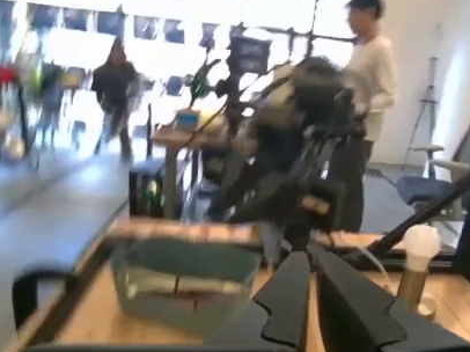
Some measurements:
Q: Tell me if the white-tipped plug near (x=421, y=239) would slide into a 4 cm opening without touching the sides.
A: Nope.
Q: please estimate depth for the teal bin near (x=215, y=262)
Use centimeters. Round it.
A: 62 cm.
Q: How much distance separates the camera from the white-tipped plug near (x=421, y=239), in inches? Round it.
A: 24 in.
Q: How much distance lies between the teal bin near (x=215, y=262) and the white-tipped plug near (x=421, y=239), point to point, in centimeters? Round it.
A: 34 cm.
